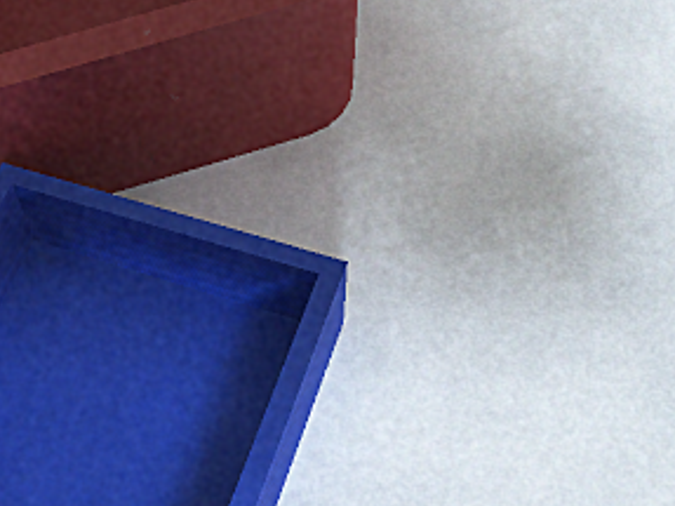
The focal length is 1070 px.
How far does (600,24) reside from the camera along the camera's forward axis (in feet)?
0.785

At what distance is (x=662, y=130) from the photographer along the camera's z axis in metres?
0.225

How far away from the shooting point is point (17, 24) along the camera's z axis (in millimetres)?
233

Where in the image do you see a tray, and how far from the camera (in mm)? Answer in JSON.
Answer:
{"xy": [97, 476], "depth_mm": 179}

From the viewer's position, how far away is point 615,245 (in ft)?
0.689

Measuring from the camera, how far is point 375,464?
0.185 m
